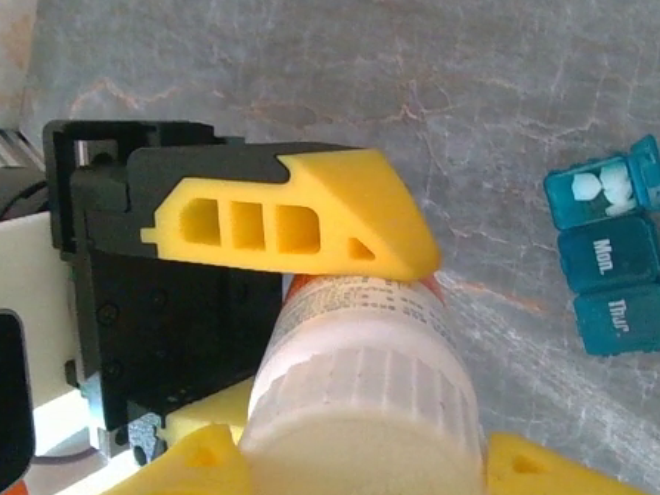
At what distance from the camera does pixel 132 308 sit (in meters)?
0.16

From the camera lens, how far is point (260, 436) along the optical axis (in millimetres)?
83

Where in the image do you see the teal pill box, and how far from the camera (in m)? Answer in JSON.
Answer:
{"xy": [612, 246], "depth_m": 0.240}

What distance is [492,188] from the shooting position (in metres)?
0.30

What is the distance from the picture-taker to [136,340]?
0.16m

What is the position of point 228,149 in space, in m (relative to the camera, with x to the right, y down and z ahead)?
(-0.022, -0.021, 0.128)

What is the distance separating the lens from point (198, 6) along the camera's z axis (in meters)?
0.43

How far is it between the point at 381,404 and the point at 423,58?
0.890 feet

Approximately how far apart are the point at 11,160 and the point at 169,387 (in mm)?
622

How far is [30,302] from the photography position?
15.9 cm

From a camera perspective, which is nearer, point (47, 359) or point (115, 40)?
point (47, 359)

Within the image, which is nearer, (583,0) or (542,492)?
(542,492)

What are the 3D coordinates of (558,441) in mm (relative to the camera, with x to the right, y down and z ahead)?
(120, 101, 291)

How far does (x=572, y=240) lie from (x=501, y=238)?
0.05 meters

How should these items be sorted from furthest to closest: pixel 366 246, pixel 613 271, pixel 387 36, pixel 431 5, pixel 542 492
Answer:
pixel 387 36 → pixel 431 5 → pixel 613 271 → pixel 366 246 → pixel 542 492

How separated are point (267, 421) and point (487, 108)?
24.9cm

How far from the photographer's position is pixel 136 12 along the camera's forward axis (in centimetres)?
48.5

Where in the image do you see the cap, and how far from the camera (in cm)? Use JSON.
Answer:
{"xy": [366, 469], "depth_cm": 8.0}

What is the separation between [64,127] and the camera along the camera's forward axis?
0.495ft
